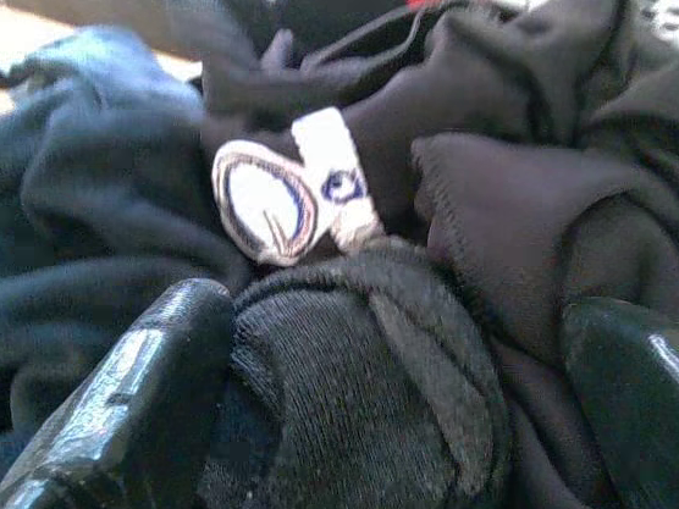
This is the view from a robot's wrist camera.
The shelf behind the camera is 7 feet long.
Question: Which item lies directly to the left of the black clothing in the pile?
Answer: A dark blue piece of fabric lies to the left of the black clothing.

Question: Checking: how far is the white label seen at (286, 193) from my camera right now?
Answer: It's about 0.15m away.

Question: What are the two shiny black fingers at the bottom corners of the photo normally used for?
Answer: They are used for gripping and picking up objects.

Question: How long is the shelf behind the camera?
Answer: The shelf behind the camera is 7 feet long.

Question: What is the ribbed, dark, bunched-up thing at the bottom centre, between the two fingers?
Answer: A piece of knit fabric

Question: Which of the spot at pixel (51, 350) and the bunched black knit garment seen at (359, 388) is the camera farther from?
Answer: the spot at pixel (51, 350)

